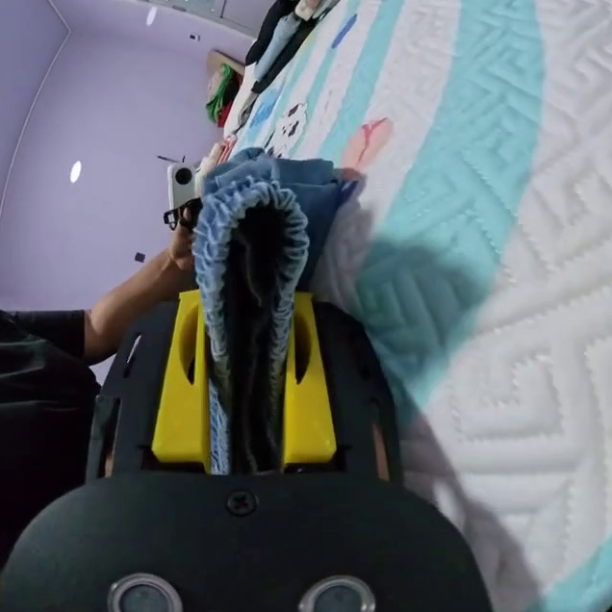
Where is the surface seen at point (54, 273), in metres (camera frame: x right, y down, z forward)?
(-2.700, -0.332, 2.059)

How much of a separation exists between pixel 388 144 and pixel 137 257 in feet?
9.48

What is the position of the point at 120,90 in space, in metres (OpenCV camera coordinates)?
(-1.668, -2.118, 1.664)

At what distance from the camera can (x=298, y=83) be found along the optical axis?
367 millimetres

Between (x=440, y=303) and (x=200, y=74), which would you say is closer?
(x=440, y=303)

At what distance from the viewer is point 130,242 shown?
229.8cm

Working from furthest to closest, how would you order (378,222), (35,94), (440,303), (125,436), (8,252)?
(8,252), (35,94), (378,222), (440,303), (125,436)

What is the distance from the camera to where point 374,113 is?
0.544 feet

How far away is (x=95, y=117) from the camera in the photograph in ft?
5.47

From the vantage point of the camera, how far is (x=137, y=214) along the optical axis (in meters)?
2.22

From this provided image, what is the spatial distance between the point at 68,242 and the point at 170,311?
3.13 m

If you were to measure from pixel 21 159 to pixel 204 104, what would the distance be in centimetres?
207.7

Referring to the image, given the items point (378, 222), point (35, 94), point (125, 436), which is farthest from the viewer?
point (35, 94)

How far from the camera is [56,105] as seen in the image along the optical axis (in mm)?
1409

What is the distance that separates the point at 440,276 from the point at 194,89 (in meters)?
2.99

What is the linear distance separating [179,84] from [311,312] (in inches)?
118.74

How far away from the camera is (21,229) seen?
67.65 inches

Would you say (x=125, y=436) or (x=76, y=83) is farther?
(x=76, y=83)

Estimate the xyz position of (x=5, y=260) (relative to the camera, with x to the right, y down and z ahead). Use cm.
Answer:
(-333.0, -49.1, 172.7)

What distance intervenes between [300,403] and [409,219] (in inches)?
3.77

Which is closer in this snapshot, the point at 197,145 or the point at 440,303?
the point at 440,303

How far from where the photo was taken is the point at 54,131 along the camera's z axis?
1517 mm

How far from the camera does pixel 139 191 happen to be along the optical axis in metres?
2.15
